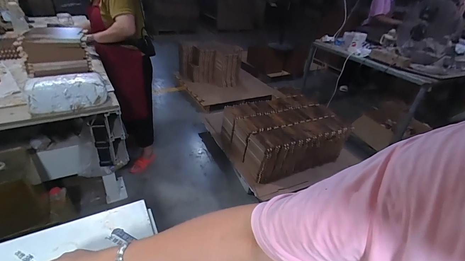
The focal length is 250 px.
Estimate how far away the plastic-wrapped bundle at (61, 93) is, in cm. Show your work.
Edge pixels: (26, 97), (107, 89)
Actual size ~ 30.1 cm
Apparent size = sqrt((107 - 26)**2 + (97 - 89)**2) = 81 px
Depth = focal length * actual size / apparent size = 250 * 30.1 / 81 = 92.9 cm
